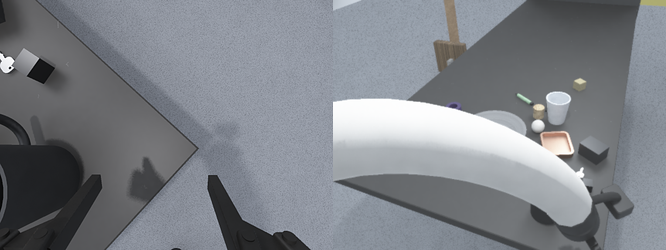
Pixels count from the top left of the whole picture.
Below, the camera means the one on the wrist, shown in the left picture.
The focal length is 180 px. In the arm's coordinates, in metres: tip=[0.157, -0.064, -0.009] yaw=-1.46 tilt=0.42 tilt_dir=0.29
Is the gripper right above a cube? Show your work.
Cube: at (33, 67)
Spot straight below the gripper: (167, 167)
Gap right in the picture ≈ -0.151 m
Gap up in the picture ≈ 0.112 m
Picture right, in the arm's axes = (cos(yaw), sin(yaw)) = (cos(-1.46), sin(-1.46)) = (0.111, -0.994)
Picture up, in the arm's axes = (-sin(yaw), cos(yaw)) = (0.994, 0.111)
Move = gap right × picture right + gap up × picture up = -0.151 × (0.111, -0.994) + 0.112 × (0.994, 0.111) = (0.095, 0.163) m
Target = tip + move = (0.157, -0.064) + (0.095, 0.163) = (0.252, 0.099) m
Length of the move = √(0.095² + 0.163²) = 0.189 m
Lined up (within 0.02 m)? 0.189 ≥ 0.02, so no
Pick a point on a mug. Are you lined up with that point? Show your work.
Mug: at (33, 178)
Spot straight below the gripper: (167, 167)
Gap right in the picture ≈ -0.103 m
Gap up in the picture ≈ -0.004 m
Picture right, in the arm's axes = (cos(yaw), sin(yaw)) = (cos(-1.46), sin(-1.46)) = (0.111, -0.994)
Picture up, in the arm's axes = (-sin(yaw), cos(yaw)) = (0.994, 0.111)
Move = gap right × picture right + gap up × picture up = -0.103 × (0.111, -0.994) + (-0.004) × (0.994, 0.111) = (-0.015, 0.102) m
Target = tip + move = (0.157, -0.064) + (-0.015, 0.102) = (0.142, 0.038) m
Length of the move = √((-0.015)² + 0.102²) = 0.103 m
Lined up (within 0.02 m)? 0.103 ≥ 0.02, so no
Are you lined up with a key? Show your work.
Key: at (6, 64)
Spot straight below the gripper: (167, 167)
Gap right in the picture ≈ -0.210 m
Gap up in the picture ≈ 0.129 m
Picture right, in the arm's axes = (cos(yaw), sin(yaw)) = (cos(-1.46), sin(-1.46)) = (0.111, -0.994)
Picture up, in the arm's axes = (-sin(yaw), cos(yaw)) = (0.994, 0.111)
Move = gap right × picture right + gap up × picture up = -0.210 × (0.111, -0.994) + 0.129 × (0.994, 0.111) = (0.105, 0.223) m
Target = tip + move = (0.157, -0.064) + (0.105, 0.223) = (0.262, 0.159) m
Length of the move = √(0.105² + 0.223²) = 0.246 m
Lined up (within 0.02 m)? 0.246 ≥ 0.02, so no
